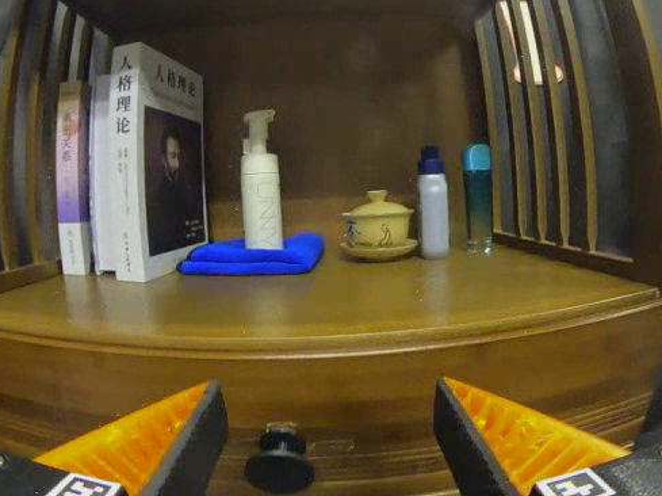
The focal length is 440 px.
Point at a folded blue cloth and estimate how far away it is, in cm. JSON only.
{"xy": [251, 256], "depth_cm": 43.7}
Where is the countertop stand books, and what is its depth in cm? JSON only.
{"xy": [145, 163], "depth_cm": 41.0}
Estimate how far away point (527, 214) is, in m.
0.488
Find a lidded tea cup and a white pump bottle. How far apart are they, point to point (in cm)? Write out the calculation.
Lidded tea cup: at (379, 225), depth ≈ 46.8 cm
White pump bottle: at (260, 182), depth ≈ 49.0 cm
Offset across the image ≈ 14.1 cm
Depth offset = 49.0 - 46.8 = 2.2 cm
Distance = sqrt(offset across the image^2 + depth offset^2) = sqrt(14.1^2 + 2.2^2) = 14.3 cm
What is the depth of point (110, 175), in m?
0.396
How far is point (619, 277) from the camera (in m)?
0.294
